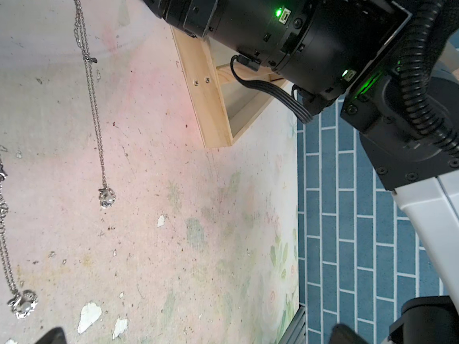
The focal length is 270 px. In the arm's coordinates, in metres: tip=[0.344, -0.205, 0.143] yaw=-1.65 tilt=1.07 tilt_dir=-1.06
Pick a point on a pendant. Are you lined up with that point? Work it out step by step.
Pendant: pixel (22, 304)
Spot straight below the gripper: (23, 270)
Gap right in the image ≈ 0.001 m
Gap up in the image ≈ -0.019 m
Image right, in the arm's axes = (cos(yaw), sin(yaw)) = (cos(-1.65), sin(-1.65)) = (-0.079, -0.997)
Image up, in the arm's axes = (-sin(yaw), cos(yaw)) = (0.997, -0.079)
Move = gap right * image right + gap up * image up = 0.001 * (-0.079, -0.997) + (-0.019) * (0.997, -0.079) = (-0.019, 0.001) m
Target = tip + move = (0.344, -0.205) + (-0.019, 0.001) = (0.325, -0.204) m
Length of the move = sqrt((-0.019)^2 + 0.001^2) = 0.019 m
Lined up (within 0.02 m)? 0.019 < 0.02, so yes
